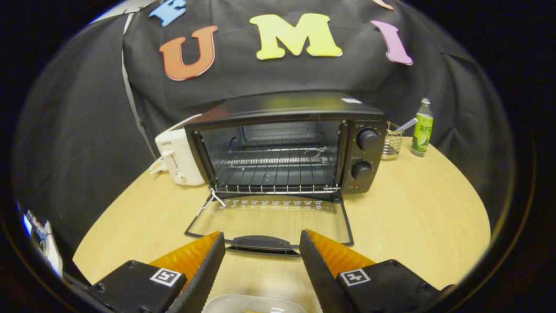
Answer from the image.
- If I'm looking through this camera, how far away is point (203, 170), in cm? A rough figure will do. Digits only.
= 31
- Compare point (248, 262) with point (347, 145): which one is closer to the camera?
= point (248, 262)
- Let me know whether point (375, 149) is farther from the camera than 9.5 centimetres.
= yes
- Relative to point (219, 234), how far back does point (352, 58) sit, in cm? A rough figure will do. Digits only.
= 42
